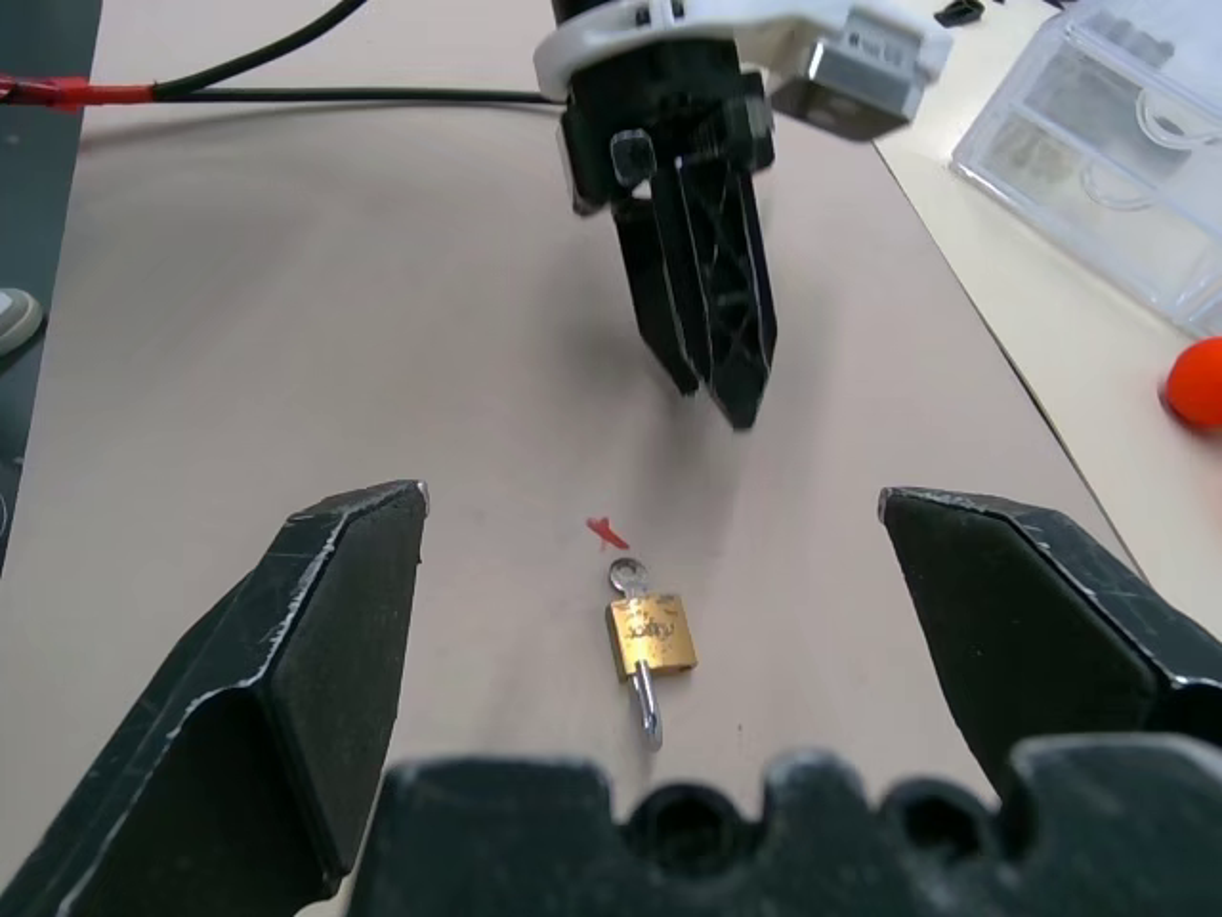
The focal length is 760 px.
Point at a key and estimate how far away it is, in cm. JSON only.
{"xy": [646, 621], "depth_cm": 22.5}
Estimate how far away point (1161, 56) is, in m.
0.46
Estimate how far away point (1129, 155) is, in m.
0.38
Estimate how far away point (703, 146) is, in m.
0.21
